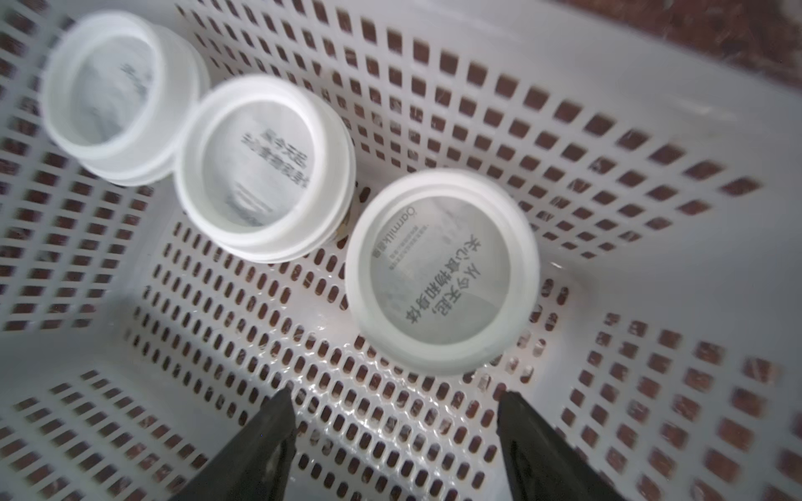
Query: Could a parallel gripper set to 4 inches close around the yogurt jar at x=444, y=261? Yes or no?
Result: Yes.
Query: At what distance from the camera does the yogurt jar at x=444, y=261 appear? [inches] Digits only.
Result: 4.0
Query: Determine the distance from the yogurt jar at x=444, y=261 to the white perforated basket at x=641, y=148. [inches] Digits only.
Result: 2.8
